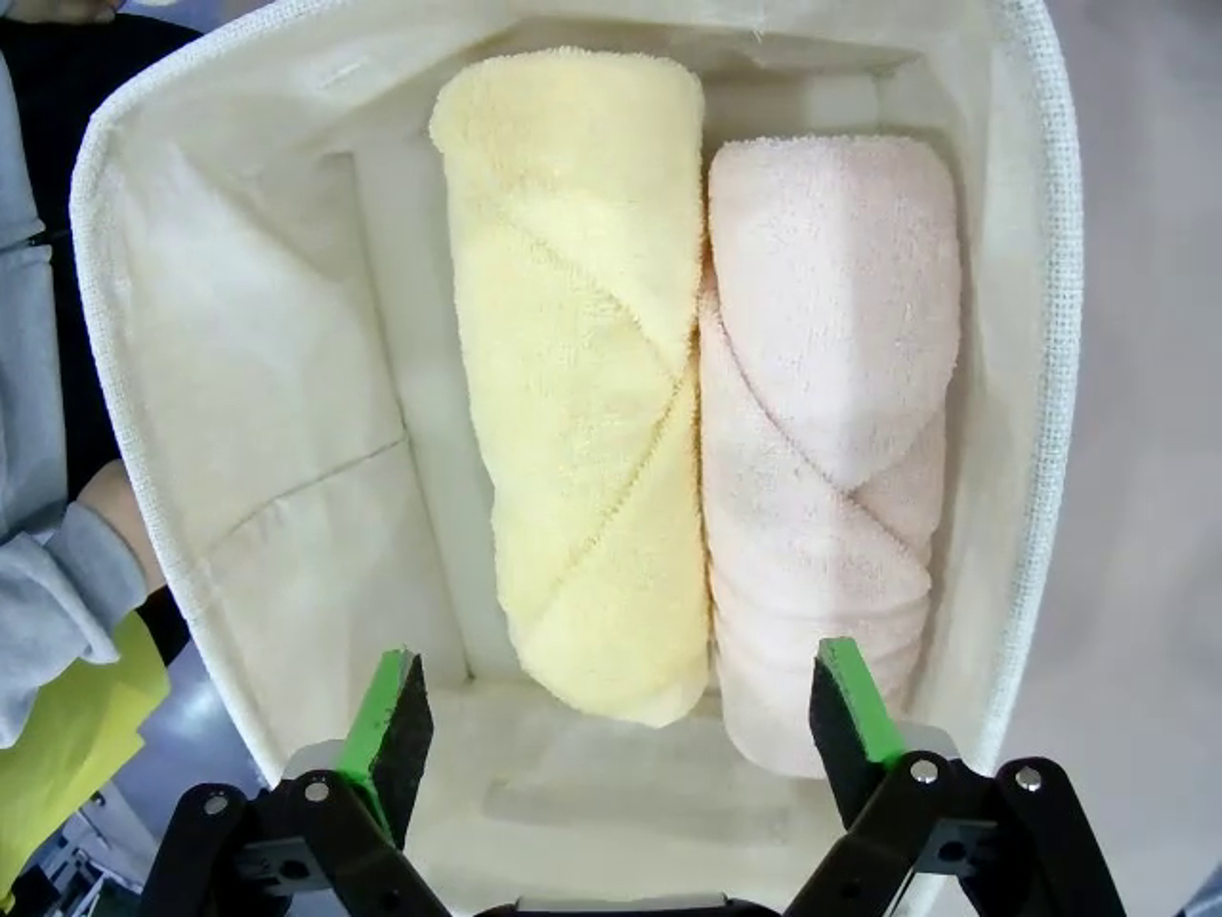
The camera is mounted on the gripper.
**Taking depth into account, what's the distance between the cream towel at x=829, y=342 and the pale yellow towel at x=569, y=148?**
About 8.4 centimeters.

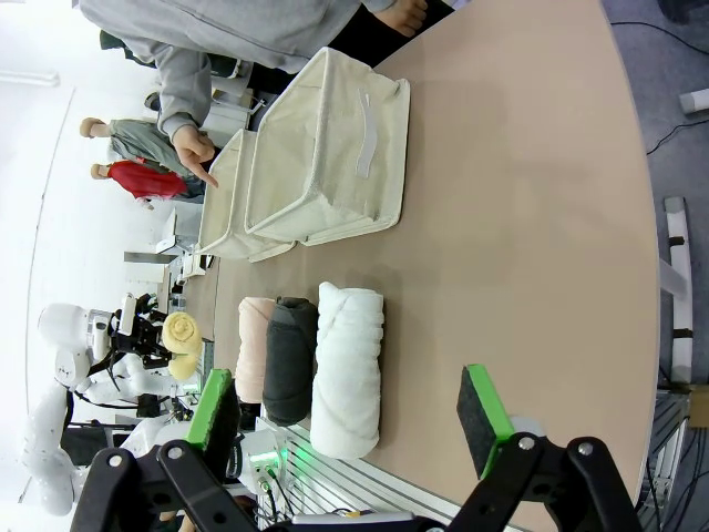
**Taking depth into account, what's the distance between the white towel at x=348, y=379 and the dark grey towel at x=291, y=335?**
About 18.1 centimeters.

